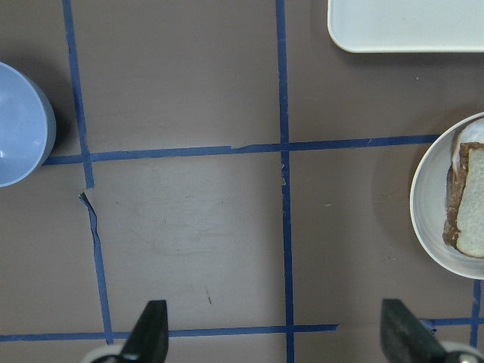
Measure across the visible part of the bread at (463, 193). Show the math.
Real size ~ 14.3 cm
Edges: (463, 131), (463, 252)
Apparent size = 252 - 131 = 121 px
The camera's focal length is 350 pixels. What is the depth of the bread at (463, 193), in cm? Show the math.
Depth = focal length * real size / apparent size = 350 * 14.3 / 121 = 41.4 cm
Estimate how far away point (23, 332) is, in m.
0.469
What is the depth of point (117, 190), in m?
0.433
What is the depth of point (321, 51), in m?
0.400
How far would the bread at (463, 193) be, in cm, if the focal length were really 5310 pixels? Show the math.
Depth = focal length * real size / apparent size = 5310 * 14.3 / 121 = 627.5 cm
